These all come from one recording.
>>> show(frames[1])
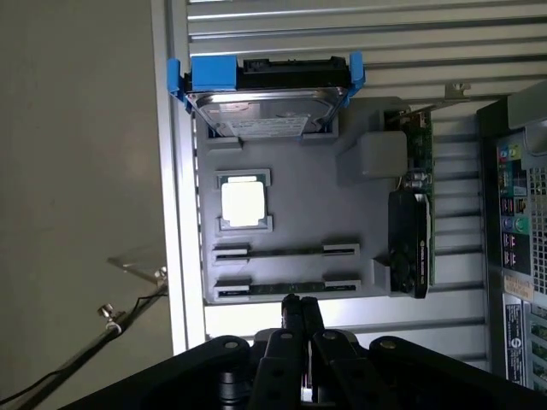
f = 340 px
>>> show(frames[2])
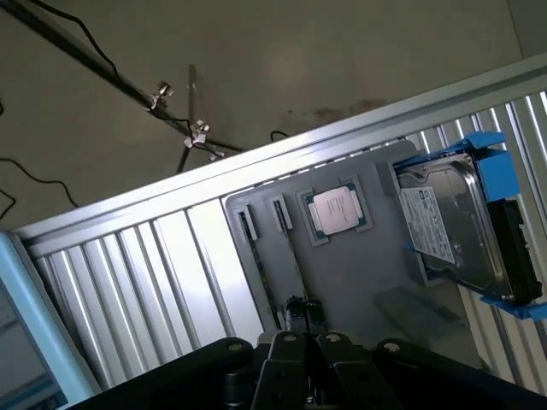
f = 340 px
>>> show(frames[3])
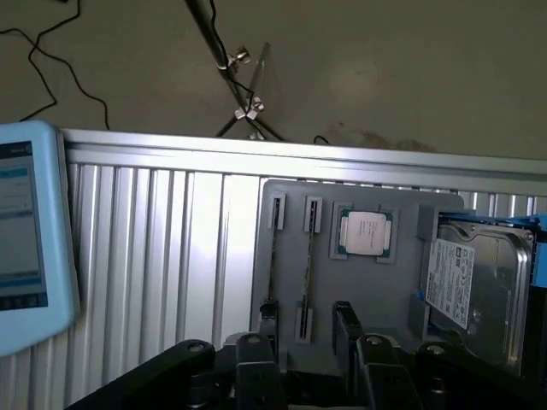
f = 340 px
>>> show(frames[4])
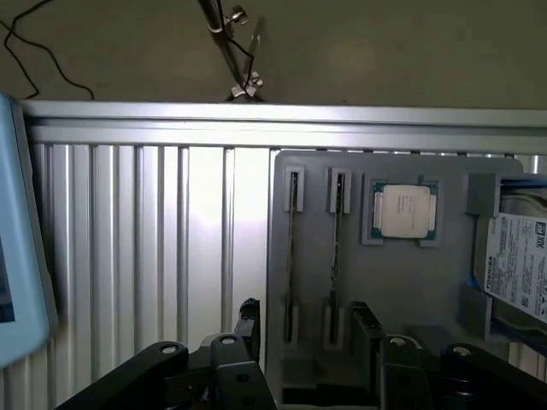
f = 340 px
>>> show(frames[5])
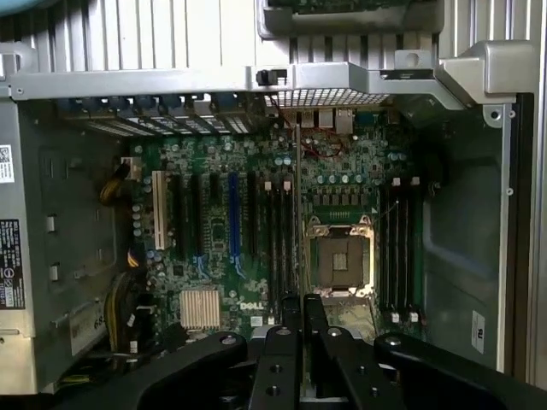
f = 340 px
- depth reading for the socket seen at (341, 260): 37.4cm
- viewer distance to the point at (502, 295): 22.3cm
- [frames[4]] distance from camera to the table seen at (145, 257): 29.4cm
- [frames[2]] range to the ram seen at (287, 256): 34.8cm
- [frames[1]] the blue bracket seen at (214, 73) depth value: 19.5cm
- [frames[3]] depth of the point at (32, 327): 32.3cm
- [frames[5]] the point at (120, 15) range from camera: 37.8cm
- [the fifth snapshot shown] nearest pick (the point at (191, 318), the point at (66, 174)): the point at (66, 174)
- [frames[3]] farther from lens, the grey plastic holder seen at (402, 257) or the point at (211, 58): the point at (211, 58)
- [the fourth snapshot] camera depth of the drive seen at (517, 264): 22.2cm
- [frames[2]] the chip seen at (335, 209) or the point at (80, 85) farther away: the point at (80, 85)
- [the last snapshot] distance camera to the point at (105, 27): 37.9cm
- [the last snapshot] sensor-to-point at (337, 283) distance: 37.4cm
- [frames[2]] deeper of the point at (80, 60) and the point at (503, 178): the point at (80, 60)
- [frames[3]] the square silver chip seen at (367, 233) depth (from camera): 33.2cm
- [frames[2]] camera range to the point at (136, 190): 35.3cm
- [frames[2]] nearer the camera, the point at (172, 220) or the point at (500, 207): the point at (500, 207)
